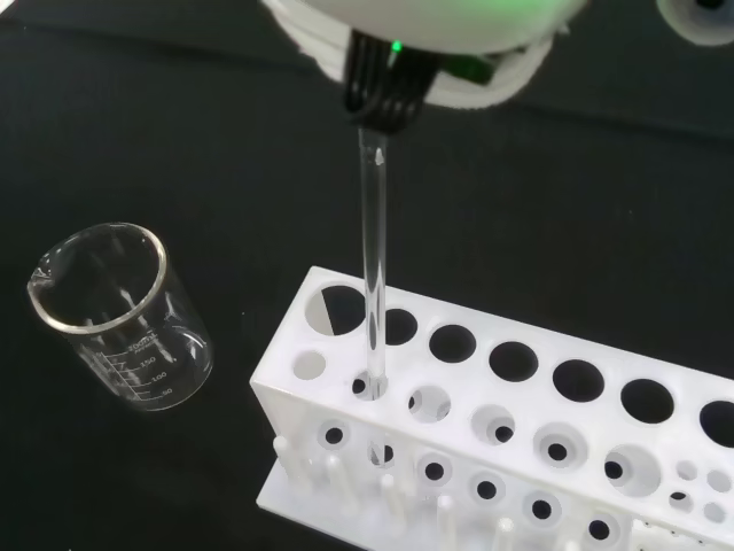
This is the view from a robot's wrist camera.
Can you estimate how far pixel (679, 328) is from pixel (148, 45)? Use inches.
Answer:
19.8
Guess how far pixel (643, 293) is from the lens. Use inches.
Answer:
17.2
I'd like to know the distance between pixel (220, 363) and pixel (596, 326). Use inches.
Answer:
9.1
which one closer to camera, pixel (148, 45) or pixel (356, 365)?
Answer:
pixel (356, 365)
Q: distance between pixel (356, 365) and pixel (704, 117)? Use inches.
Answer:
14.0
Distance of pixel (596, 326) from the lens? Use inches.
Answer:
16.8
